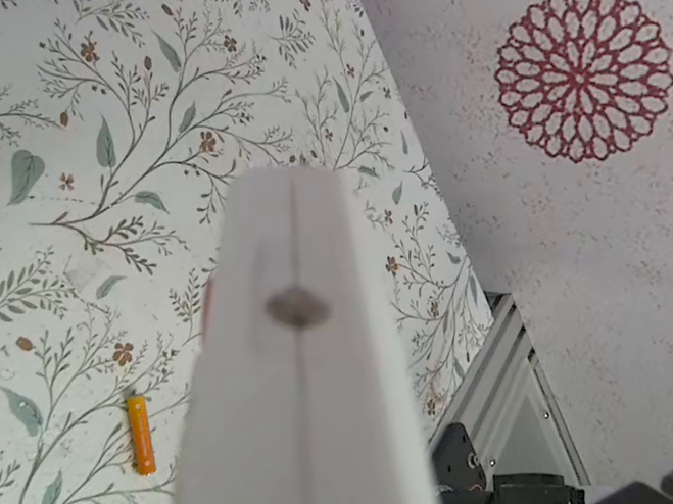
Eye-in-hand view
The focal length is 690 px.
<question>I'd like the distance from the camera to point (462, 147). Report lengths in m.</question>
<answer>About 0.806 m from the camera.</answer>
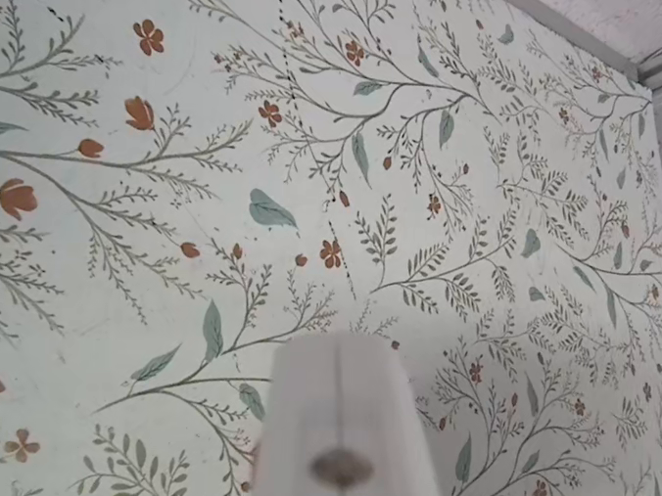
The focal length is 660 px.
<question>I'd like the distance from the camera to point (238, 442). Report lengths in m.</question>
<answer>About 0.323 m from the camera.</answer>
